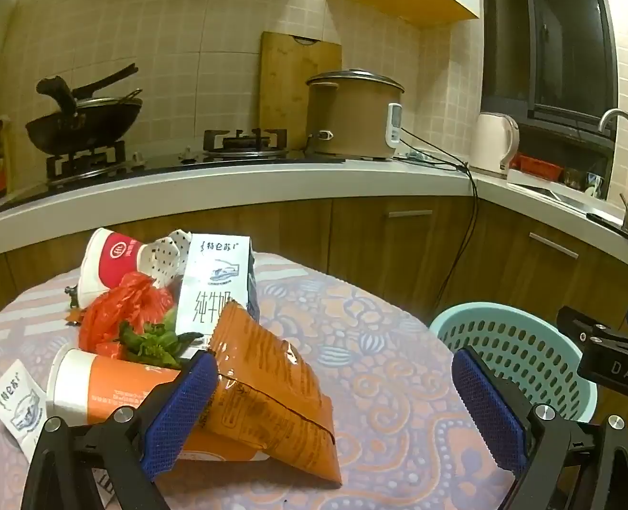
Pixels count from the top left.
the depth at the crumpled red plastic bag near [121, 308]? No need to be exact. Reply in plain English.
It's roughly 7 inches from the lens.
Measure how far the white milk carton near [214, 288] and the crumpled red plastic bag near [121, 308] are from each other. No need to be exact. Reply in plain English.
Approximately 3 inches.
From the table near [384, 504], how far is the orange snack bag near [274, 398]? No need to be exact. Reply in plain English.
I get 4 inches.
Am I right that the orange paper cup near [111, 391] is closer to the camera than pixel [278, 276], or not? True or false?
true
